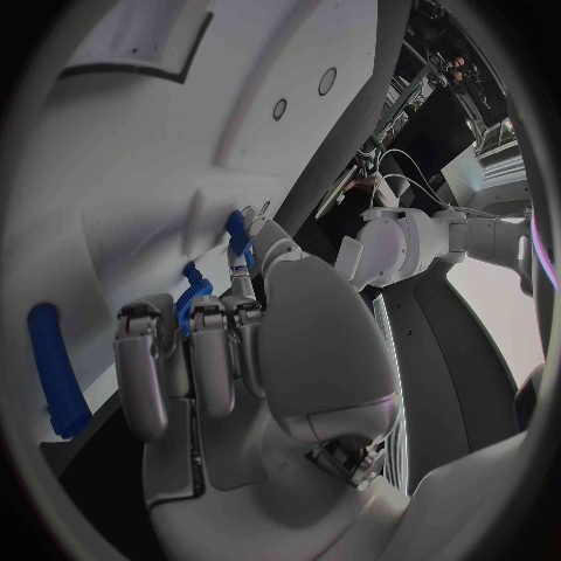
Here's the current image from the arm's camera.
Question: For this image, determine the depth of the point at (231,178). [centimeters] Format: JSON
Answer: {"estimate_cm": 10.2}

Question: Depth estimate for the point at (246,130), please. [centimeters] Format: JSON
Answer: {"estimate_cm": 7.3}

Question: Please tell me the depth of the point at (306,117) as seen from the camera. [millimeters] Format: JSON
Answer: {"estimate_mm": 105}

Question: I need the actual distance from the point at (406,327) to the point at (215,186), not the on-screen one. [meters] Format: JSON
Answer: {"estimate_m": 2.727}

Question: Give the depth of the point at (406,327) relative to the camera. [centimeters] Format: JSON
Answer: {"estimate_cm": 184.9}

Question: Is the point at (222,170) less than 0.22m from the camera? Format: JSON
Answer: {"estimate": true}

